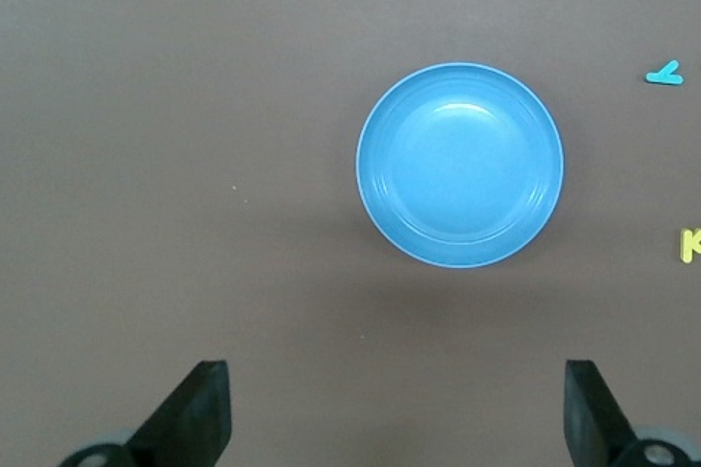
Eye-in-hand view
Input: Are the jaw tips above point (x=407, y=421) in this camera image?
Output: Yes.
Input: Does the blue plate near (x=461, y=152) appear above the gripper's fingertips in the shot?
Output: Yes.
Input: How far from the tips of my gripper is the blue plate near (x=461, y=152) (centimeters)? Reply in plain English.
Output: Distance is 40.1 centimetres.
